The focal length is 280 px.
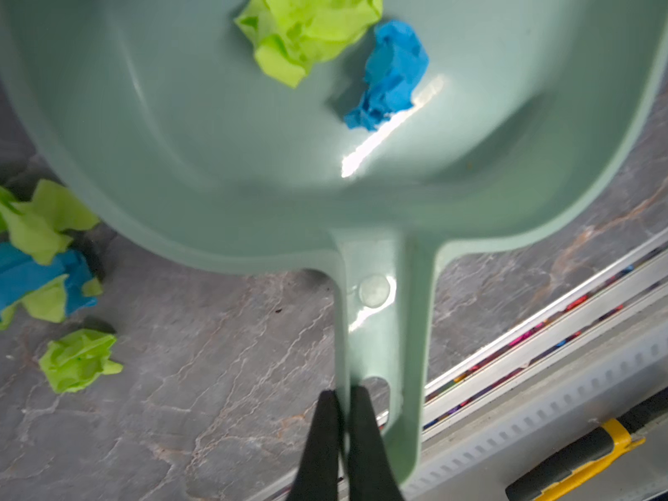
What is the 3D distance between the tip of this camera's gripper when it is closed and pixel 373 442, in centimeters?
2.8

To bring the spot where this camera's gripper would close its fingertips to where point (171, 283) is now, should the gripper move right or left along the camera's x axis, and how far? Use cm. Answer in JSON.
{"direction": "left", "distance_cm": 6.2}

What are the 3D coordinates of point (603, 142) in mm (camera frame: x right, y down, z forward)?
(76, -28, 78)

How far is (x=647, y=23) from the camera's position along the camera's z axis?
7.2 cm

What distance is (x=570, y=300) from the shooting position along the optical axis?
0.525ft

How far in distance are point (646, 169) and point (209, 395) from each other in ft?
0.727

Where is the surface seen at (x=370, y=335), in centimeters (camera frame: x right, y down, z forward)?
(1.1, 2.5, 8.9)

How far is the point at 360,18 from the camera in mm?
73

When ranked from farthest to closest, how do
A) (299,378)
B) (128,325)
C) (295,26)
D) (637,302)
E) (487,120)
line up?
(637,302), (299,378), (128,325), (487,120), (295,26)

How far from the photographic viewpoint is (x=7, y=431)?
5.23 inches

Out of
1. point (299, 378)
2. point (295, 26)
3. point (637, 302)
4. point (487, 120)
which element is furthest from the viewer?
point (637, 302)

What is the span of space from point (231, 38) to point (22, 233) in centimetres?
7.6

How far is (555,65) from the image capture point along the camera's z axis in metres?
0.087

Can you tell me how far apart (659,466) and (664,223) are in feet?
1.282

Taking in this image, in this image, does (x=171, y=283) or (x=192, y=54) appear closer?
(x=192, y=54)

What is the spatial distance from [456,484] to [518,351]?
0.544 feet

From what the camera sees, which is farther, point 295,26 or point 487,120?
point 487,120

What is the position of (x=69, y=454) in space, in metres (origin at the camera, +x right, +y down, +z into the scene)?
(-0.138, 0.099, 0.149)

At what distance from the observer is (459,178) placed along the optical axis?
10.0 centimetres

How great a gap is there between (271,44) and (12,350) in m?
0.144

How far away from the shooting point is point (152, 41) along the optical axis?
0.072 m

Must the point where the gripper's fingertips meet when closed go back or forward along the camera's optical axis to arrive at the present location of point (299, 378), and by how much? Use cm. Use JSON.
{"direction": "forward", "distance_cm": 5.4}

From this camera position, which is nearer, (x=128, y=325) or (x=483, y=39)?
(x=483, y=39)

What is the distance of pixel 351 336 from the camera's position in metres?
0.087

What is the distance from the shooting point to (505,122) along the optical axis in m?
0.095

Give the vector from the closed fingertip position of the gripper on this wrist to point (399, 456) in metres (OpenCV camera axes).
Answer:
(0.022, 0.015, 0.000)

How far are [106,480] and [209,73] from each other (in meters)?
0.217
